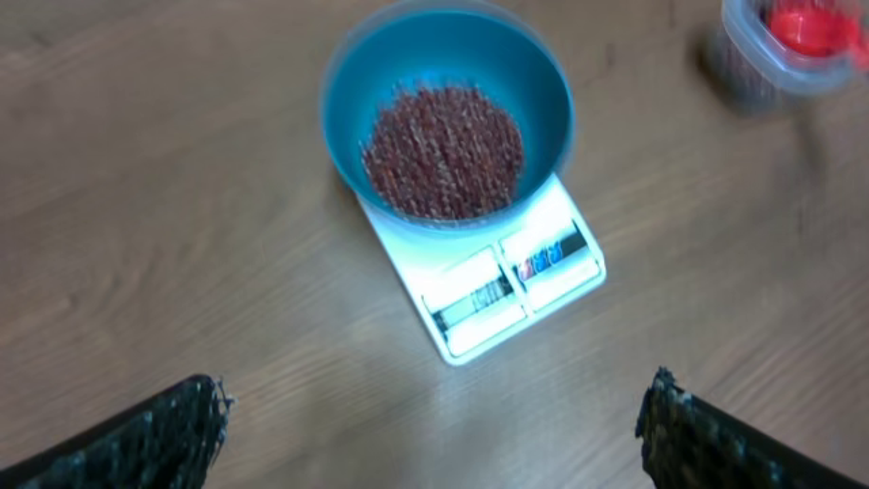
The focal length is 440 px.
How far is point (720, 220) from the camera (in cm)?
38.9
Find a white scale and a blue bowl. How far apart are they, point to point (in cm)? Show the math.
White scale: at (490, 277), depth: about 34.8 cm
Blue bowl: at (439, 42), depth: about 33.3 cm
Difference across the image: about 18.3 cm
Depth difference = 34.8 - 33.3 = 1.5 cm
Total distance = sqrt(difference across the image^2 + depth difference^2) = sqrt(18.3^2 + 1.5^2) = 18.4 cm
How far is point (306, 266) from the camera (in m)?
0.36
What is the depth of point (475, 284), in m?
0.35
